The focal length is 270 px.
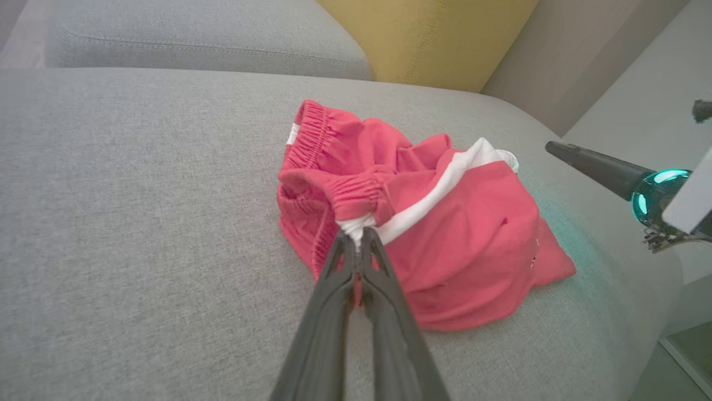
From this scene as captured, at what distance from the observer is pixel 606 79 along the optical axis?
0.676m

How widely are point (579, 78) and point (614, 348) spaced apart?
2.064ft

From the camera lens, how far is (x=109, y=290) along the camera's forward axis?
131 millimetres

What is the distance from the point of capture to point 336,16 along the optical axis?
734 millimetres

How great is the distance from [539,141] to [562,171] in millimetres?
88

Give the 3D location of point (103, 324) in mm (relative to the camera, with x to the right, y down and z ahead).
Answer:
(-119, 53, 122)

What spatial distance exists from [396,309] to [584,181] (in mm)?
497

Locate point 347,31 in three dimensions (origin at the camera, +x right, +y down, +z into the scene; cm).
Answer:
(-2.1, -47.5, 70.4)

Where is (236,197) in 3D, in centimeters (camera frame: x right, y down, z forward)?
(-8.2, -1.0, 18.7)

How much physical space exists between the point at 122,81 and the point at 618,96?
1.082m

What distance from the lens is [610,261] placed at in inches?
11.90

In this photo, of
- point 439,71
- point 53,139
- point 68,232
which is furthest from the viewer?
point 439,71

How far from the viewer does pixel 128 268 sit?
0.140 m

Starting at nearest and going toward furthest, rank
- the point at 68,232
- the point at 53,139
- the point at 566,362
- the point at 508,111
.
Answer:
the point at 68,232 < the point at 53,139 < the point at 566,362 < the point at 508,111

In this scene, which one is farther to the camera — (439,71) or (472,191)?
(439,71)

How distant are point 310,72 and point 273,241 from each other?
17.83 inches

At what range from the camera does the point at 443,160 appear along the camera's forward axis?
18.3 cm

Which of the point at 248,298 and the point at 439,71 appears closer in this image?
the point at 248,298

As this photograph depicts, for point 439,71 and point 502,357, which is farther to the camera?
point 439,71

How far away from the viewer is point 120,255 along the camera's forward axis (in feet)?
0.467

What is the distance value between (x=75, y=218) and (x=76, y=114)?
0.109m

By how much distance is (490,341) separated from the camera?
0.615 feet

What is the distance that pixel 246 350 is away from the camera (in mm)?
136
